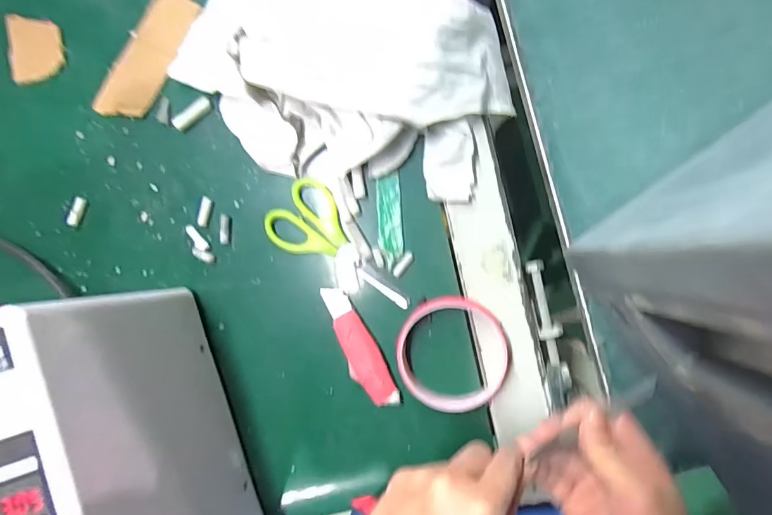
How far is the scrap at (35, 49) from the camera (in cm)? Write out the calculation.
Edges: (32, 18), (32, 84)
Real size ≈ 5.5 cm
Apparent size = 84 - 18 = 66 px
Focal length ≈ 450 px
Depth = focal length · real size / apparent size = 450 · 5.5 / 66 = 37.5 cm
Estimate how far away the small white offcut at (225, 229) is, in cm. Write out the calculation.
Edges: (225, 214), (225, 245)
Real size ≈ 2.5 cm
Apparent size = 245 - 214 = 31 px
Depth = focal length · real size / apparent size = 450 · 2.5 / 31 = 36.3 cm
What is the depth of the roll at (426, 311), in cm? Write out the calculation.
Edges: (453, 296), (453, 413)
Real size ≈ 9.2 cm
Apparent size = 413 - 296 = 117 px
Depth = focal length · real size / apparent size = 450 · 9.2 / 117 = 35.4 cm
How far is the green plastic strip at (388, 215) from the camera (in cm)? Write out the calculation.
Edges: (384, 176), (390, 270)
Real size ≈ 7.6 cm
Apparent size = √((390 - 384)² + (270 - 176)²) = 94 px
Depth = focal length · real size / apparent size = 450 · 7.6 / 94 = 36.4 cm
